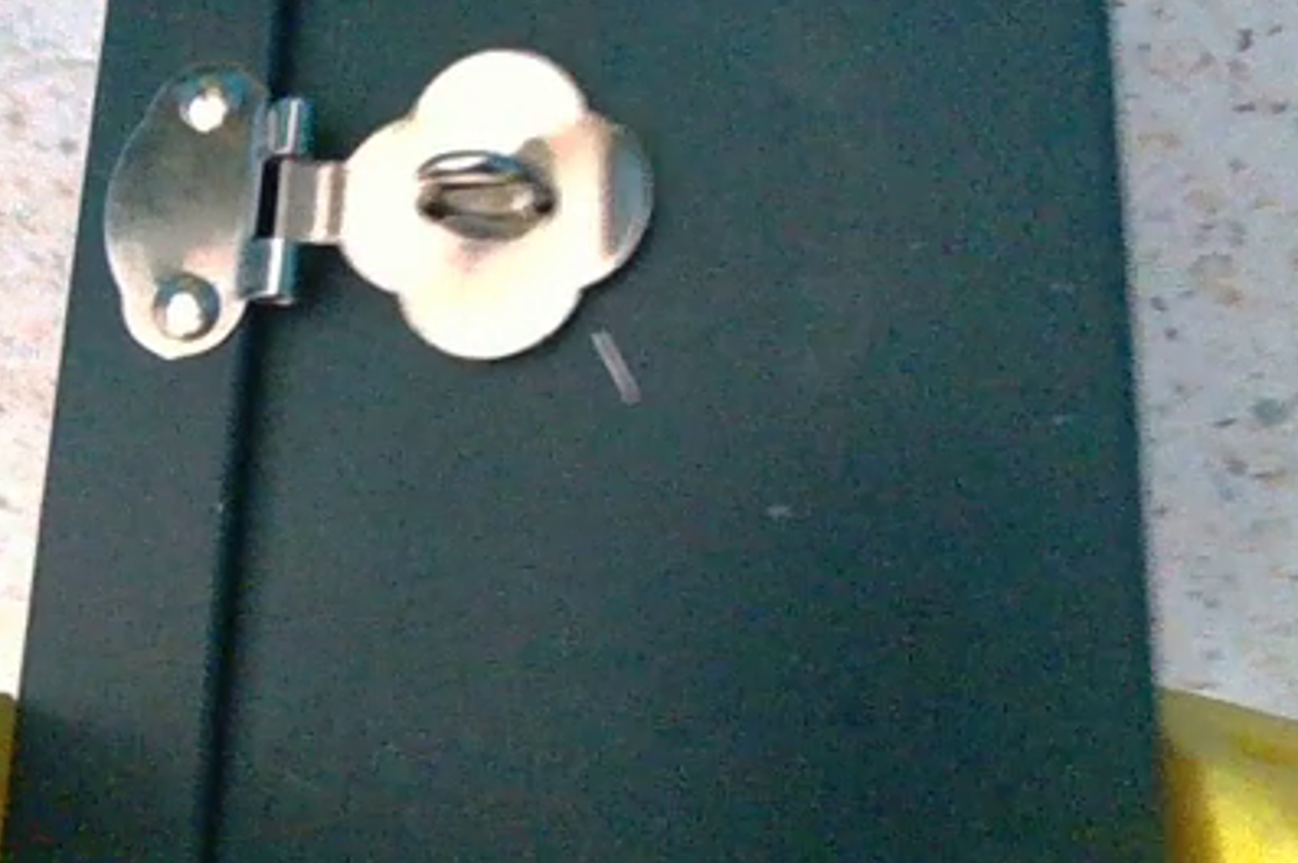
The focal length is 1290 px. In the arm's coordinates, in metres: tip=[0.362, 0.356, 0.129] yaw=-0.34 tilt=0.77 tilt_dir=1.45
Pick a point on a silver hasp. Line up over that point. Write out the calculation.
Silver hasp: at (462, 207)
Going straight down, the gripper lands at: (547, 756)
Gap right in the image ≈ -0.002 m
Gap up in the image ≈ 0.038 m
Image right, in the arm's axes = (cos(yaw), sin(yaw)) = (cos(-0.34), sin(-0.34)) = (0.943, -0.333)
Image up, in the arm's axes = (-sin(yaw), cos(yaw)) = (0.333, 0.943)
Move = gap right · image right + gap up · image up = -0.002 · (0.943, -0.333) + 0.038 · (0.333, 0.943) = (0.011, 0.036) m
Target = tip + move = (0.362, 0.356) + (0.011, 0.036) = (0.373, 0.392) m
Length of the move = √(0.011² + 0.036²) = 0.038 m
Already lined up (within 0.02 m)? 0.038 ≥ 0.02, so no
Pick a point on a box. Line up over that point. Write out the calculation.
Box: at (622, 563)
Going straight down, the gripper lands at: (547, 756)
Gap right in the image ≈ 0.008 m
Gap up in the image ≈ 0.013 m
Image right, in the arm's axes = (cos(yaw), sin(yaw)) = (cos(-0.34), sin(-0.34)) = (0.943, -0.333)
Image up, in the arm's axes = (-sin(yaw), cos(yaw)) = (0.333, 0.943)
Move = gap right · image right + gap up · image up = 0.008 · (0.943, -0.333) + 0.013 · (0.333, 0.943) = (0.012, 0.010) m
Target = tip + move = (0.362, 0.356) + (0.012, 0.010) = (0.374, 0.366) m
Length of the move = √(0.012² + 0.010²) = 0.016 m
Already lined up (within 0.02 m)? 0.016 < 0.02, so yes
